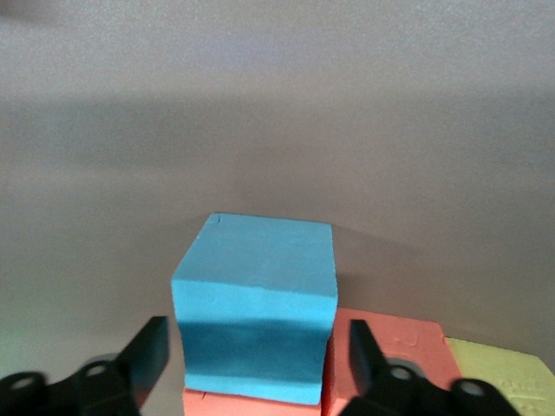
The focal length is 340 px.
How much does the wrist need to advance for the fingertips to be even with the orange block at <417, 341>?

1.0 cm.

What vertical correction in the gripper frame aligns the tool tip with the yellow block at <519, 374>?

2.5 cm down.

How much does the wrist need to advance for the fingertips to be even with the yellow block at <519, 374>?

1.0 cm.

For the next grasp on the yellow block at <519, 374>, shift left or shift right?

Right.

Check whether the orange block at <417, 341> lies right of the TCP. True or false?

True.

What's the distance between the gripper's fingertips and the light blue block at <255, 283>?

5.6 cm.

